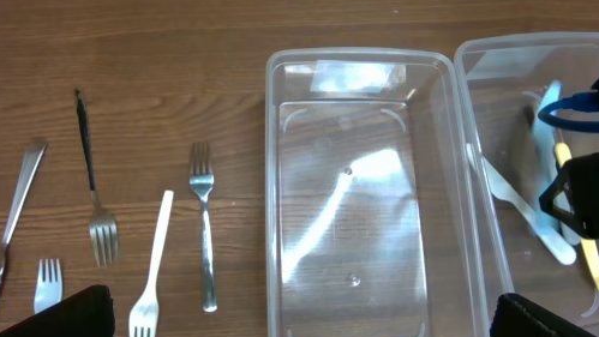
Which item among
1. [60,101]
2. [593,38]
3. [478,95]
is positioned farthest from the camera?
[478,95]

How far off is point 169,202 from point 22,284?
0.165 metres

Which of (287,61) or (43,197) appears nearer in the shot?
(287,61)

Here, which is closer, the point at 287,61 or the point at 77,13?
the point at 287,61

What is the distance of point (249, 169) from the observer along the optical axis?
0.442 meters

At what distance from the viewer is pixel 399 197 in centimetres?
44.6

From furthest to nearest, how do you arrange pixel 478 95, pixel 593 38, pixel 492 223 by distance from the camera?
1. pixel 478 95
2. pixel 593 38
3. pixel 492 223

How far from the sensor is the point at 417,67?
1.279 feet

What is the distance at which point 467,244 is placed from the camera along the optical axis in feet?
1.438

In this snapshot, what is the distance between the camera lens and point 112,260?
408 millimetres

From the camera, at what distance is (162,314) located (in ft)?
1.308

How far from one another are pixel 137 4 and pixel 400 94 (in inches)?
13.40

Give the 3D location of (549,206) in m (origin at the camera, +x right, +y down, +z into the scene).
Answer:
(0.241, 0.037, 0.370)

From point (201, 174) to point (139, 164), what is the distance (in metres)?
0.069

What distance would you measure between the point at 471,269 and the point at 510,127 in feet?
0.598

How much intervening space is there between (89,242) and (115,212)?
0.040 m

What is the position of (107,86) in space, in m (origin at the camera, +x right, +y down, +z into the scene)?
(-0.223, -0.095, 0.454)

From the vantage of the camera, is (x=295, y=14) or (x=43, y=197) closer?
(x=43, y=197)

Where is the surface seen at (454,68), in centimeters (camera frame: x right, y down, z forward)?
(15.2, -9.8, 37.8)

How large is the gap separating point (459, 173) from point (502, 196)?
107mm

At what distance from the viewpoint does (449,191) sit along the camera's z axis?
0.452m

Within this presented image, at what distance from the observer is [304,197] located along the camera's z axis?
43.9 cm

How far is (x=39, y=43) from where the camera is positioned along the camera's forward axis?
461 millimetres
